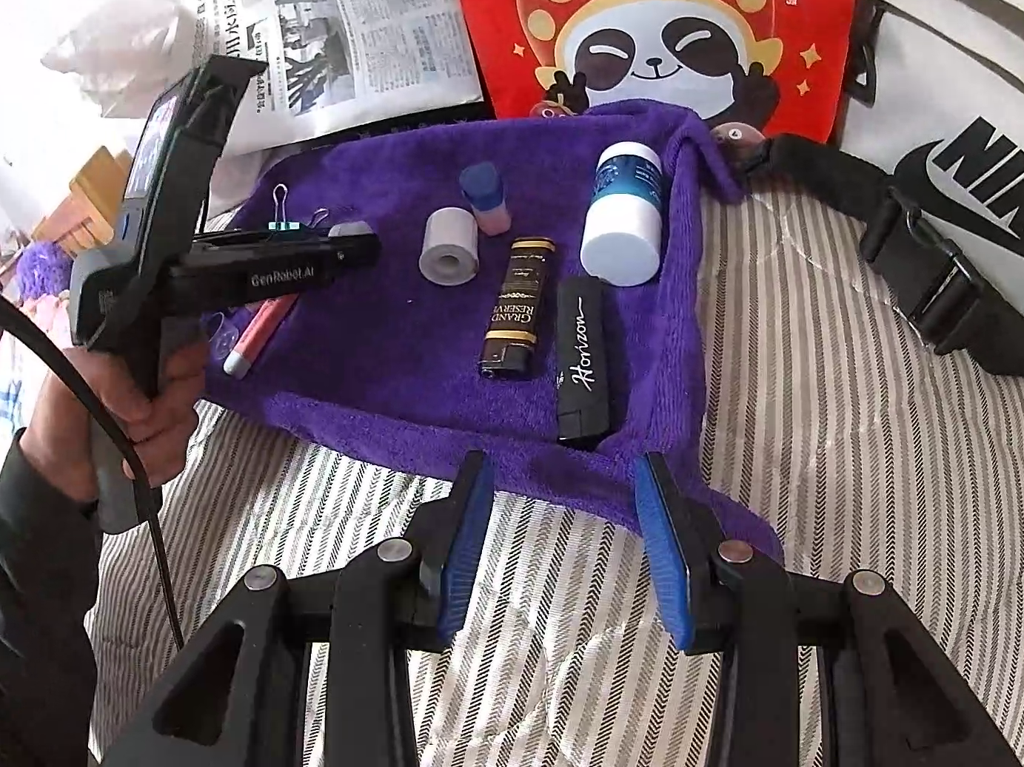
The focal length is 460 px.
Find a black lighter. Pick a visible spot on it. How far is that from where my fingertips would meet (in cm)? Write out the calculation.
Where the fingertips would meet: pixel (568, 473), depth ≈ 12.9 cm
Black lighter: pixel (585, 355), depth ≈ 18.3 cm
Forward = object depth - fingertip depth = 18.3 - 12.9 = 5.4 cm
Right of the fingertips ≈ 0.7 cm
Down from the fingertips ≈ -3.4 cm
Total distance = √(forward² + right² + down²) = √(5.4² + 0.7² + (-3.4)²) = 6.4 cm
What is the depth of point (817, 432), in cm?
16.3
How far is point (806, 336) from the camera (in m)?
0.188
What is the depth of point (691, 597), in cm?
6.8
